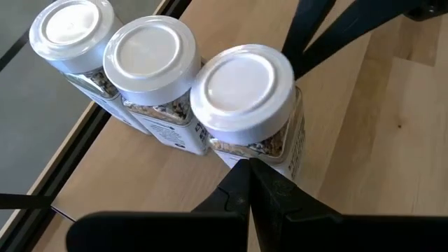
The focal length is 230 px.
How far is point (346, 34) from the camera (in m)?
0.100
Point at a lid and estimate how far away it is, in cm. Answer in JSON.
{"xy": [151, 63], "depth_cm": 10.2}
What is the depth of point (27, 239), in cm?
21.1
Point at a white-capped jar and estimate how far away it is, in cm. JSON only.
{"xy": [75, 26], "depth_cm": 11.3}
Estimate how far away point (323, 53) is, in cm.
10.9
